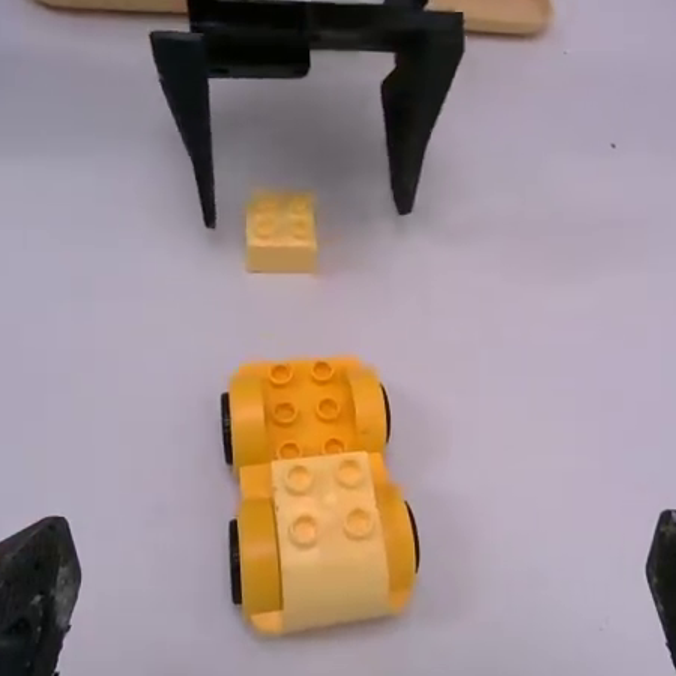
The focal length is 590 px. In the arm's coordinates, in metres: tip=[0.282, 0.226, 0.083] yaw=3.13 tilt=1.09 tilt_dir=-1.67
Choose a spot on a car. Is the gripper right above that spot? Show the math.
Car: pixel (314, 409)
Going straight down, the gripper lands at: (304, 653)
Error right in the image ≈ -0.002 m
Error up in the image ≈ 0.078 m
Image right, in the arm's axes = (cos(yaw), sin(yaw)) = (cos(3.13), sin(3.13)) = (-1.000, 0.012)
Image up, in the arm's axes = (-sin(yaw), cos(yaw)) = (-0.012, -1.000)
Move = error right · image right + error up · image up = -0.002 · (-1.000, 0.012) + 0.078 · (-0.012, -1.000) = (0.001, -0.078) m
Target = tip + move = (0.282, 0.226) + (0.001, -0.078) = (0.283, 0.148) m
Distance to move = √(0.001² + (-0.078)²) = 0.078 m
Lined up (within 0.02 m)? 0.078 ≥ 0.02, so no
